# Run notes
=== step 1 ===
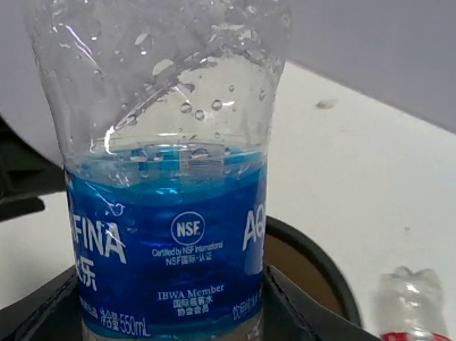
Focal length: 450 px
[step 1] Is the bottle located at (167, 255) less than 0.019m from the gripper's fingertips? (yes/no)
No

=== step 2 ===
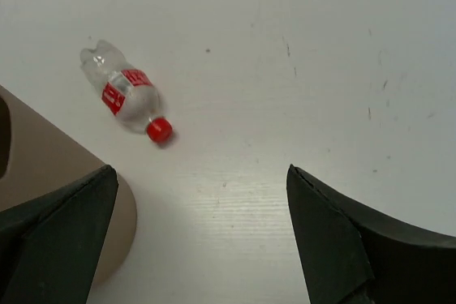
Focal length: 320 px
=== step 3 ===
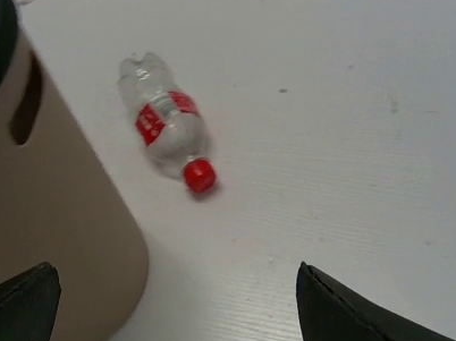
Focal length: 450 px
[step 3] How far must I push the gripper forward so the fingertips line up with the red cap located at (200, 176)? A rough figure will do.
About 0.21m along the axis.

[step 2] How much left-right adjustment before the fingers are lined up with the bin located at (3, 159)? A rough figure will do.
I'd say 0.13m left.

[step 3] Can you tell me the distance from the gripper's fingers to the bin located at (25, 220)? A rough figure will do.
The gap is 0.14m.

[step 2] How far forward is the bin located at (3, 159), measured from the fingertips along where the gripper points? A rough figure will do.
Something like 0.03m.

